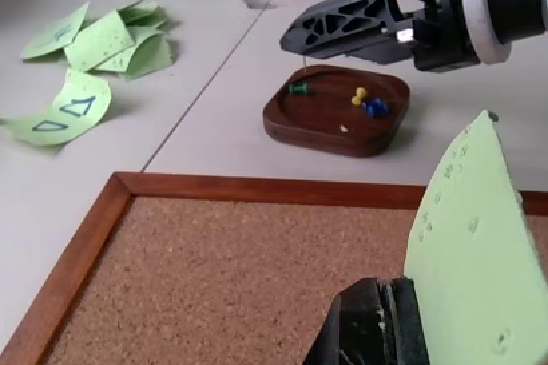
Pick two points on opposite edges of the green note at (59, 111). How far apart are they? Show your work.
True span ~ 7.5 cm
Endpoints: (17, 138), (105, 83)
Span in pixels = sqrt((105 - 17)**2 + (138 - 83)**2) = 104 px
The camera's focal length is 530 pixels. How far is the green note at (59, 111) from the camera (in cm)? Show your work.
Depth = focal length * true span / span in pixels = 530 * 7.5 / 104 = 38.2 cm
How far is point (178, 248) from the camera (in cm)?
27.1
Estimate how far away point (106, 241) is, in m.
0.27
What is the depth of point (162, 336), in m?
0.23
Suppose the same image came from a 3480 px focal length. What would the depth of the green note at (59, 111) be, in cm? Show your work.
Depth = focal length * true span / span in pixels = 3480 * 7.5 / 104 = 251.0 cm
